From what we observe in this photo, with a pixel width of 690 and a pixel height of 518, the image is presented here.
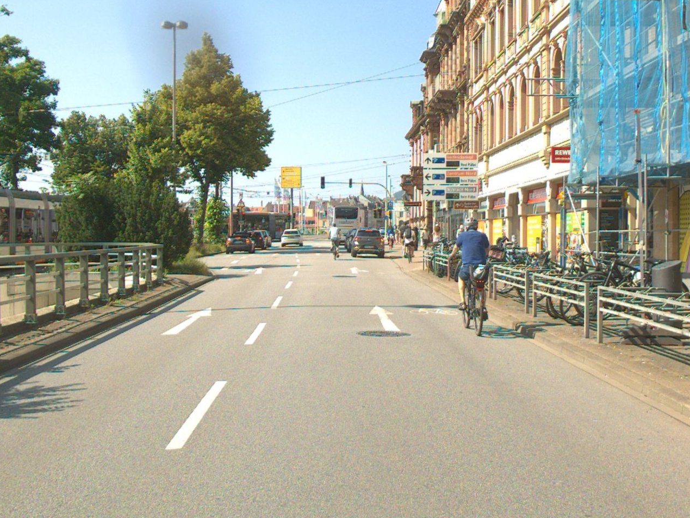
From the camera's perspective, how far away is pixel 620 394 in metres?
8.67

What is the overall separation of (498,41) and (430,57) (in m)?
24.8

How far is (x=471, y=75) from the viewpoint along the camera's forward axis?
160 feet

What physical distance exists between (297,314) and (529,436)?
10.2 metres

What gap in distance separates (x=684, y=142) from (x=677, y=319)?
6.07 metres

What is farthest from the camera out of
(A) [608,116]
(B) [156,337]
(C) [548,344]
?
(A) [608,116]

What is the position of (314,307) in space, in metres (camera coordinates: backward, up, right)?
(-18.07, -0.94, -0.64)

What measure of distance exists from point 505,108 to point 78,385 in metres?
32.7

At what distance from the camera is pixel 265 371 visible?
1003cm

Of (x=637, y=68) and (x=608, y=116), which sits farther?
(x=608, y=116)

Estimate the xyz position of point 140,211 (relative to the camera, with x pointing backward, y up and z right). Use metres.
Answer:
(-29.83, 1.53, -6.96)

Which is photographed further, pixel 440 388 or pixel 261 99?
pixel 261 99

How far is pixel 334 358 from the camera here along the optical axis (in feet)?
36.0

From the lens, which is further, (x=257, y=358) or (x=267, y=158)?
(x=267, y=158)

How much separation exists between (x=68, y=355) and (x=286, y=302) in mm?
7468

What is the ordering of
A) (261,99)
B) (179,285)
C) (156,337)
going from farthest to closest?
(261,99)
(179,285)
(156,337)

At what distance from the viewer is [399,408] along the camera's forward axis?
7882mm

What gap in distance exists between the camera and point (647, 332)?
11.6 m

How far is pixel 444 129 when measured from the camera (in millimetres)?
60940

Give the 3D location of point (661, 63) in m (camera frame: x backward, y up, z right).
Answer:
(-16.18, 3.45, 5.89)

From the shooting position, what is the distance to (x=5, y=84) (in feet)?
199

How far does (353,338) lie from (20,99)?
4920 cm

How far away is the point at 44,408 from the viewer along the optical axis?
27.7 ft
